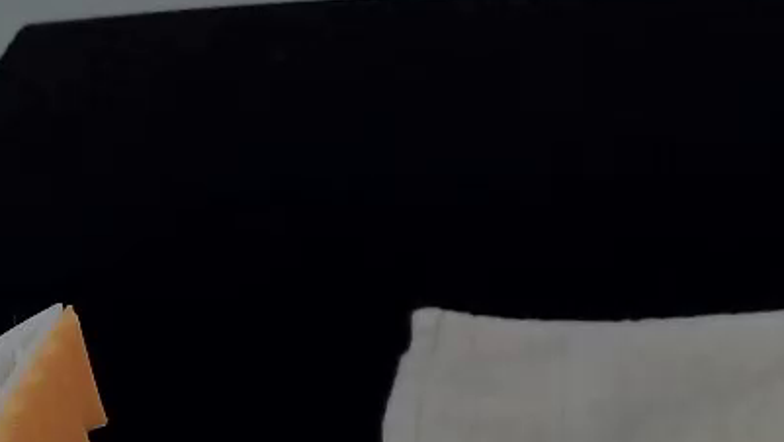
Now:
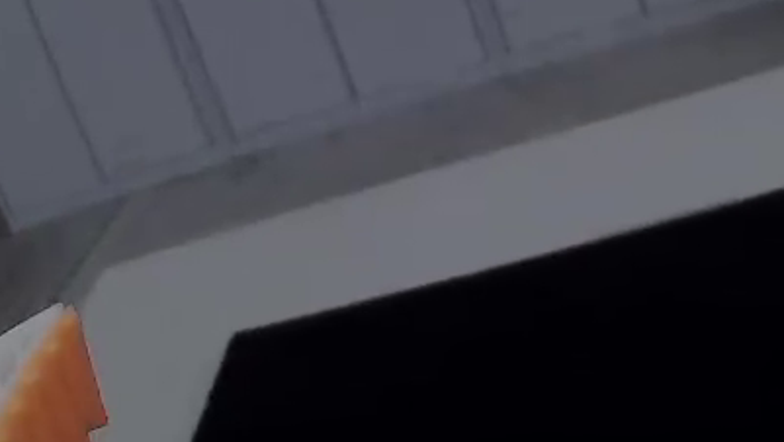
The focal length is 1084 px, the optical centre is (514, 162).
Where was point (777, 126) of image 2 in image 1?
out of view
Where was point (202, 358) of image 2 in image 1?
out of view
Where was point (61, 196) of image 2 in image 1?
out of view
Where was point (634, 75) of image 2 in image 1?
out of view
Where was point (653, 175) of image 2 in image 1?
out of view
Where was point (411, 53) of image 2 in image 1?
out of view
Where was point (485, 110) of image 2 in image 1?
out of view
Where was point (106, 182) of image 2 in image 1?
out of view
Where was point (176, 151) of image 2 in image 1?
out of view
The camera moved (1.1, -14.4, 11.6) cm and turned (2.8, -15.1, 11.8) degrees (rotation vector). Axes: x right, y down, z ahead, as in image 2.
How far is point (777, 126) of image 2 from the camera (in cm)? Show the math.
Match in image 1: out of view, so can't triangulate
Estimated depth ≈ 86.4 cm
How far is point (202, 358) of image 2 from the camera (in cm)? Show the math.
Match in image 1: out of view, so can't triangulate
Estimated depth ≈ 78.2 cm
